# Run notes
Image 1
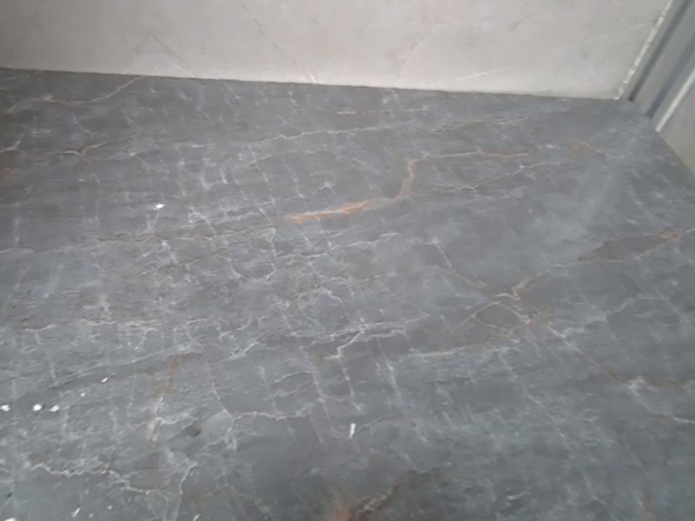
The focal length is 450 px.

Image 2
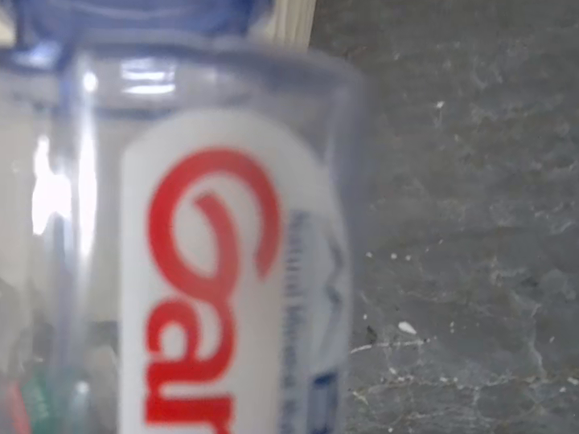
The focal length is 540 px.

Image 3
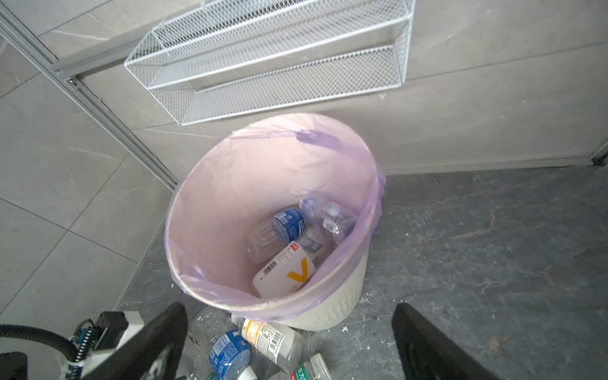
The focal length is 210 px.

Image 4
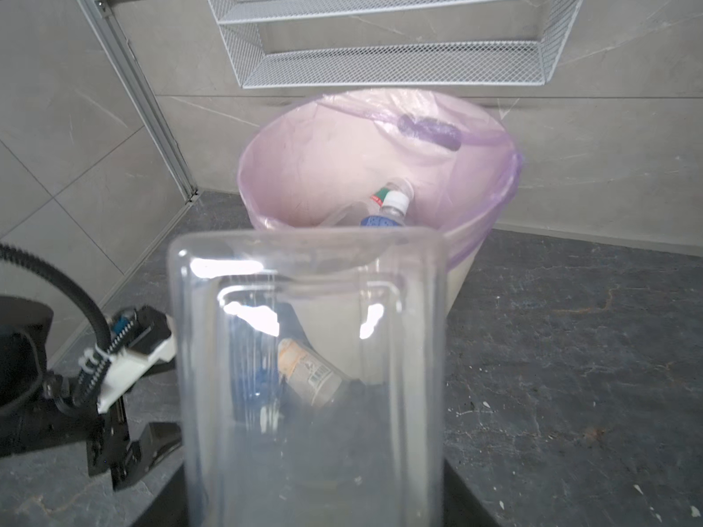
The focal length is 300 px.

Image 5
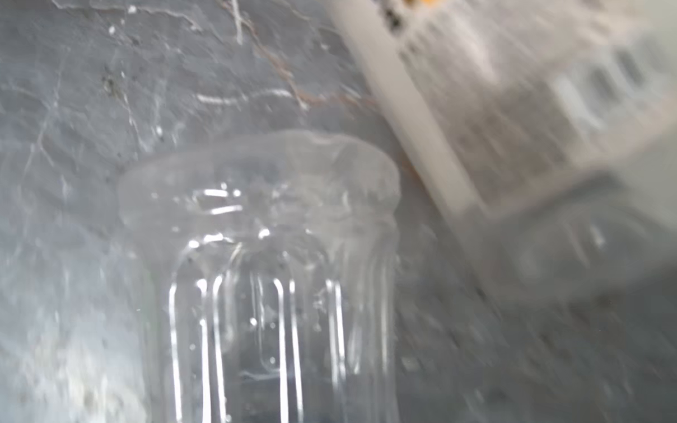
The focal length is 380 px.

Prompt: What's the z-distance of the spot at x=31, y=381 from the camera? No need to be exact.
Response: Around 11 centimeters.

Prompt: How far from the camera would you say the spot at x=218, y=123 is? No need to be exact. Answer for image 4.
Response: Around 67 centimeters.

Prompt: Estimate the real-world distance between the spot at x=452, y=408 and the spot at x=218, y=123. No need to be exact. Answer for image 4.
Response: Around 71 centimeters.

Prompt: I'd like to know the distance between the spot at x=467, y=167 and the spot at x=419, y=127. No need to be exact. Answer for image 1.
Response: Around 5 centimeters.

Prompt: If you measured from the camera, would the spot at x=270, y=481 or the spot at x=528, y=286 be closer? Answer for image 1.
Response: The spot at x=270, y=481.

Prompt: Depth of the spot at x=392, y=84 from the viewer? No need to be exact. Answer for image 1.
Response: Around 44 centimeters.

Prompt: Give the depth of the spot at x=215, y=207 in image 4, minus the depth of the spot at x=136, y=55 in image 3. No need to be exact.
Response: 38 centimeters.

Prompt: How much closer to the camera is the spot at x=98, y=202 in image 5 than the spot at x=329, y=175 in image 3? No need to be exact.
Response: 25 centimeters.

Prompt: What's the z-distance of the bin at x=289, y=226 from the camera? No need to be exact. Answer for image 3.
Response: Around 43 centimeters.

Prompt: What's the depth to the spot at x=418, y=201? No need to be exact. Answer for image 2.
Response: Around 39 centimeters.

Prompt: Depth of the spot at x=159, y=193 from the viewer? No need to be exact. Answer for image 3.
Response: Around 80 centimeters.

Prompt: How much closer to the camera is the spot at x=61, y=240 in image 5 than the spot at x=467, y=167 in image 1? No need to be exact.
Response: 22 centimeters.

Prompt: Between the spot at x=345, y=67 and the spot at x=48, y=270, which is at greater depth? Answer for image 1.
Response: The spot at x=345, y=67.

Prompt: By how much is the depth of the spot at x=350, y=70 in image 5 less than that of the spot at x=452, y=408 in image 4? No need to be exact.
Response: 29 centimeters.

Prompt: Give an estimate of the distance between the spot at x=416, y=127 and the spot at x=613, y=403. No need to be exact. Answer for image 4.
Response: Around 43 centimeters.

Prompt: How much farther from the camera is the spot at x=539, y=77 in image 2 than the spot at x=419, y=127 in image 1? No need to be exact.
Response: 9 centimeters.

